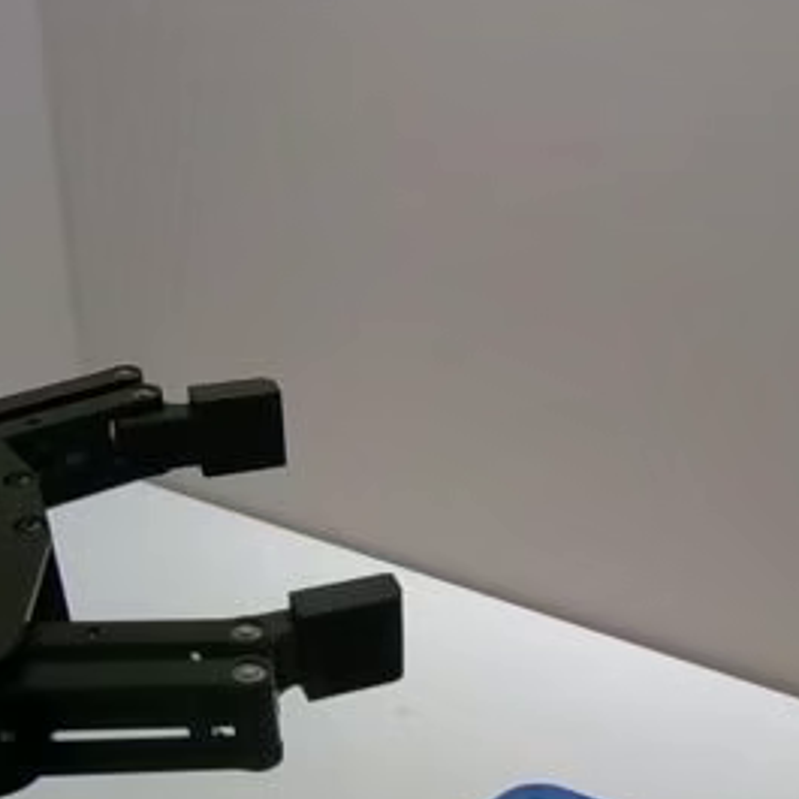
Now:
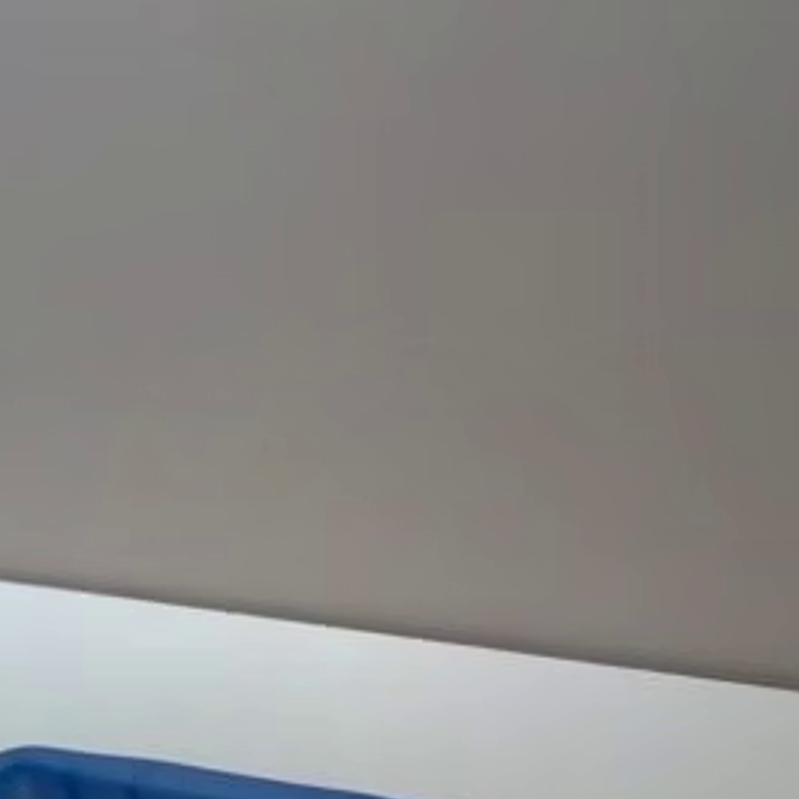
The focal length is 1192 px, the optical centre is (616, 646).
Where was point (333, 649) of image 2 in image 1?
[797, 720]
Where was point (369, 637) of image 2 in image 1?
out of view
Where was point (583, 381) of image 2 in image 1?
out of view
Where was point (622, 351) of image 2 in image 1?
out of view
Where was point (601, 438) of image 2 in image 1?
out of view
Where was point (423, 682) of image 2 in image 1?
out of view
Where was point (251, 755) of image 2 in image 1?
out of view
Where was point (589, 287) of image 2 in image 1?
out of view
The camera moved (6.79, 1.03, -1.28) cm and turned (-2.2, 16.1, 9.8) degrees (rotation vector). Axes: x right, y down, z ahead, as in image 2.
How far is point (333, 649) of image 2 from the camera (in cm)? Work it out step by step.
In image 1: (797, 720)
Lens distortion: small
With the camera's turn undone = (797, 720) rotated by (2.2, -16.1, -9.8) degrees = (467, 671)
Disparity in x = 467 − 333 = 134 px
Pixels from centre = 467 − 616 = -149 px
Depth = (focal length × move right − pixels from centre × move ahead) ÷ disparity = (1192 × 6.79 − (-149) × (-1.28)) ÷ 134 = (8093.68 − 190.72) ÷ 134 = 7902.96 ÷ 134 = 59.0 cm
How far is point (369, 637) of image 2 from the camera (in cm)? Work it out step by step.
In image 1: out of view, so can't triangulate
Depth ≈ 59.4 cm
